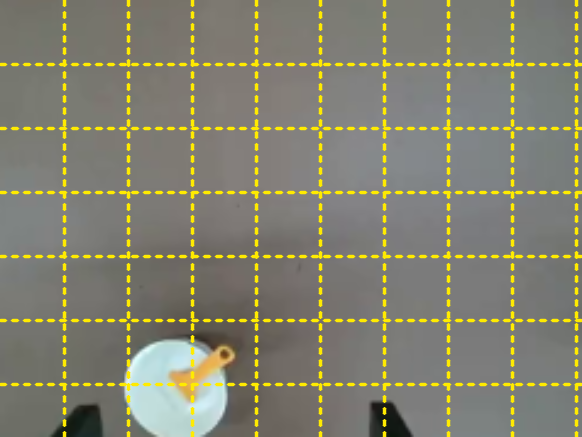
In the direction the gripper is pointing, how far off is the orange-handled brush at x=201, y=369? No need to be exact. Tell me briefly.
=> Something like 343 millimetres.
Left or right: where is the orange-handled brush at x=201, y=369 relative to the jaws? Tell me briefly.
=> Easy: left.
